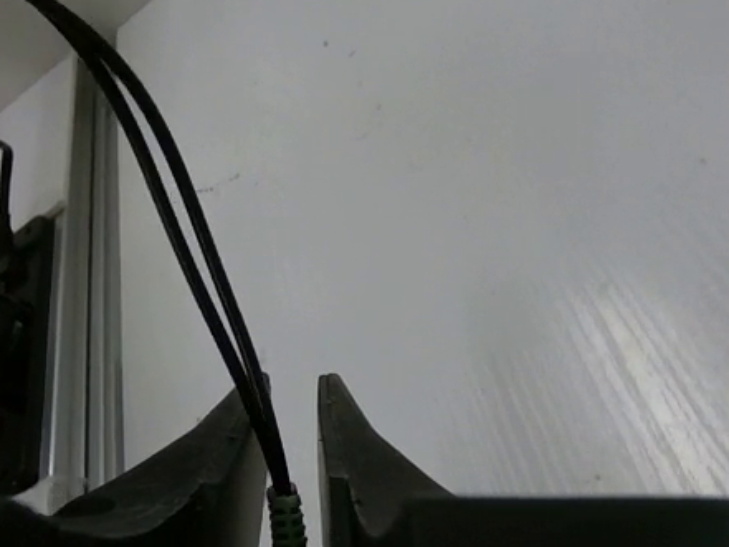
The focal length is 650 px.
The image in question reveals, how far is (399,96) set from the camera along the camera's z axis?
0.316 metres

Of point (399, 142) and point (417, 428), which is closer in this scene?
point (417, 428)

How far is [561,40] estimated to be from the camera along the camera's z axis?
0.281m

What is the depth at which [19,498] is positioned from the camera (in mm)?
303

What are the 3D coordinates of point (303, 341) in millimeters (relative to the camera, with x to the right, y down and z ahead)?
(-26, 28, 269)

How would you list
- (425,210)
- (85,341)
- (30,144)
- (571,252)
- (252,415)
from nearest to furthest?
(252,415), (571,252), (425,210), (85,341), (30,144)

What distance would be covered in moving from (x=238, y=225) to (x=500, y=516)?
0.307 meters

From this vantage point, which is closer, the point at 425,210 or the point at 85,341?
the point at 425,210

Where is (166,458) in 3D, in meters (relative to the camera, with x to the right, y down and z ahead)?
(-0.029, 0.027, 0.090)

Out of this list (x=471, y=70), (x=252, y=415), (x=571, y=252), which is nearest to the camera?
(x=252, y=415)

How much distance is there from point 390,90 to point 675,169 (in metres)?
0.143

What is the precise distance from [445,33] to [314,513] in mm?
229

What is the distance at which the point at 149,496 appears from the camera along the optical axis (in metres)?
0.074

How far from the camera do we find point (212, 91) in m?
0.410

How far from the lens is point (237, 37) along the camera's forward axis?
1.399 feet

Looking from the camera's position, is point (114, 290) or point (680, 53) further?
point (114, 290)

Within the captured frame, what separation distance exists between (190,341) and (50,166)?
24.4 cm

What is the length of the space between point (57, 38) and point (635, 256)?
1.667 feet

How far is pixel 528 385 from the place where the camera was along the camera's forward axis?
0.213 m

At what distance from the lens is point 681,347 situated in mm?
195

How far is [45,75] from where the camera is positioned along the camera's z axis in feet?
1.818

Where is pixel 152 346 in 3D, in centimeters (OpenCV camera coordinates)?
(-10.6, 3.6, 31.7)

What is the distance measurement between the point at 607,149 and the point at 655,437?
10.7 centimetres
